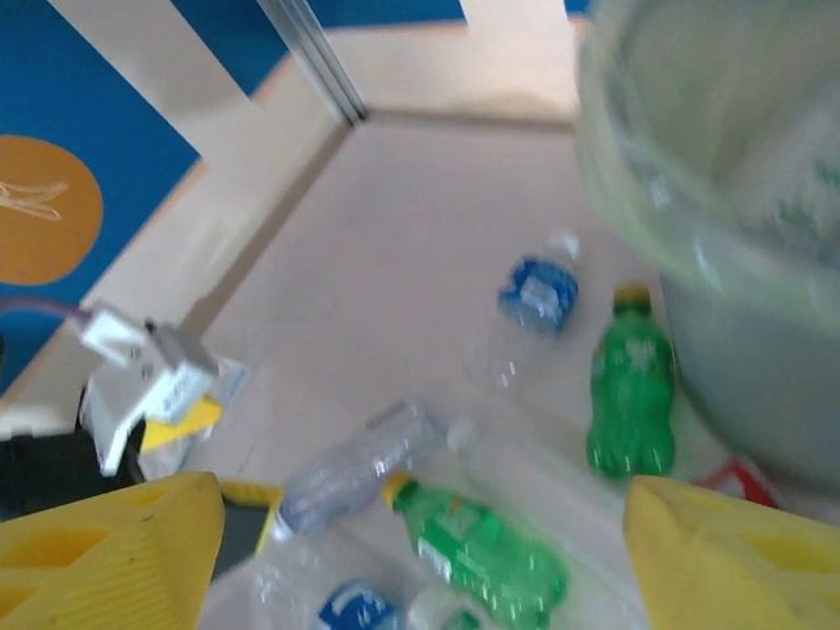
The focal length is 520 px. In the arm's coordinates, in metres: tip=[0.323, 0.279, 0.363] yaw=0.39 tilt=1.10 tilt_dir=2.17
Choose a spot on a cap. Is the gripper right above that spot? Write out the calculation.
Cap: at (398, 479)
Where the gripper would land: (610, 620)
Gap right in the picture ≈ -0.147 m
Gap up in the picture ≈ 0.104 m
Picture right, in the arm's axes = (cos(yaw), sin(yaw)) = (cos(0.39), sin(0.39)) = (0.925, 0.380)
Picture up, in the arm's axes = (-sin(yaw), cos(yaw)) = (-0.380, 0.925)
Move = gap right · picture right + gap up · picture up = -0.147 · (0.925, 0.380) + 0.104 · (-0.380, 0.925) = (-0.175, 0.040) m
Target = tip + move = (0.323, 0.279) + (-0.175, 0.040) = (0.148, 0.319) m
Length of the move = √((-0.175)² + 0.040²) = 0.180 m
Lined up (within 0.02 m)? 0.180 ≥ 0.02, so no
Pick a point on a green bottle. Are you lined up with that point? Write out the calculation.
Green bottle: at (515, 576)
Where the gripper would land: (610, 620)
Gap right in the picture ≈ -0.054 m
Gap up in the picture ≈ 0.024 m
Picture right, in the arm's axes = (cos(yaw), sin(yaw)) = (cos(0.39), sin(0.39)) = (0.925, 0.380)
Picture up, in the arm's axes = (-sin(yaw), cos(yaw)) = (-0.380, 0.925)
Move = gap right · picture right + gap up · picture up = -0.054 · (0.925, 0.380) + 0.024 · (-0.380, 0.925) = (-0.059, 0.002) m
Target = tip + move = (0.323, 0.279) + (-0.059, 0.002) = (0.264, 0.281) m
Length of the move = √((-0.059)² + 0.002²) = 0.059 m
Lined up (within 0.02 m)? 0.059 ≥ 0.02, so no
